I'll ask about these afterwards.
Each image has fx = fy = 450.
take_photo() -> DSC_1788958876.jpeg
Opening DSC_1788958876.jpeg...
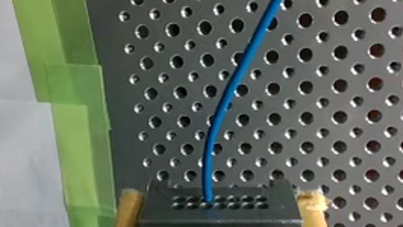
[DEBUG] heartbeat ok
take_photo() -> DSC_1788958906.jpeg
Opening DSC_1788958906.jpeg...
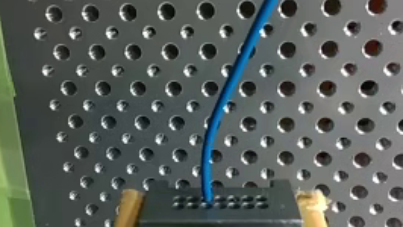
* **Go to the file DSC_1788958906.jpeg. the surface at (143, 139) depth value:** 253 mm
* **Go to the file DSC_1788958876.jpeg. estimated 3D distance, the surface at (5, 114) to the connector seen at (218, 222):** 270 mm
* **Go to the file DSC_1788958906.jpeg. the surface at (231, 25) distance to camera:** 219 mm
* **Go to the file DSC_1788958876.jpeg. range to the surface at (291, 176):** 295 mm
